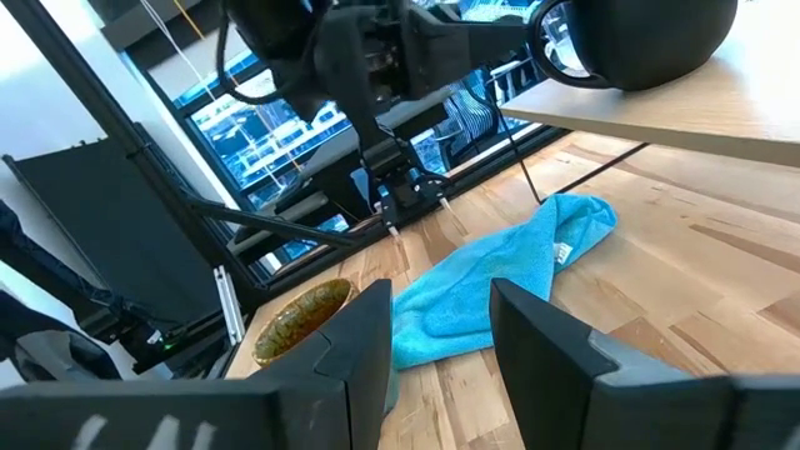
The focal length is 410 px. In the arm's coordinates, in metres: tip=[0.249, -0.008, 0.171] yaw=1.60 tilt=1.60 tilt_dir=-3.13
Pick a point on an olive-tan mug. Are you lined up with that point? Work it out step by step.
Olive-tan mug: pixel (306, 318)
Going straight down, the gripper lands: below the image
Error right in the image ≈ -0.170 m
Error up in the image ≈ 0.247 m
Image right, in the arm's axes = (cos(yaw), sin(yaw)) = (cos(1.60), sin(1.60)) = (-0.029, 1.000)
Image up, in the arm's axes = (-sin(yaw), cos(yaw)) = (-1.000, -0.029)
Move = error right × image right + error up × image up = -0.170 × (-0.029, 1.000) + 0.247 × (-1.000, -0.029) = (-0.242, -0.177) m
Target = tip + move = (0.249, -0.008) + (-0.242, -0.177) = (0.007, -0.185) m
Distance to move = √((-0.242)² + (-0.177)²) = 0.300 m
Lined up (within 0.02 m)? 0.300 ≥ 0.02, so no
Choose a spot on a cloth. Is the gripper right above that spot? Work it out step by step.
Cloth: pixel (458, 301)
Going straight down, the gripper lands: below the image
Error right in the image ≈ -0.038 m
Error up in the image ≈ 0.285 m
Image right, in the arm's axes = (cos(yaw), sin(yaw)) = (cos(1.60), sin(1.60)) = (-0.029, 1.000)
Image up, in the arm's axes = (-sin(yaw), cos(yaw)) = (-1.000, -0.029)
Move = error right × image right + error up × image up = -0.038 × (-0.029, 1.000) + 0.285 × (-1.000, -0.029) = (-0.284, -0.046) m
Target = tip + move = (0.249, -0.008) + (-0.284, -0.046) = (-0.035, -0.054) m
Distance to move = √((-0.284)² + (-0.046)²) = 0.288 m
Lined up (within 0.02 m)? 0.288 ≥ 0.02, so no
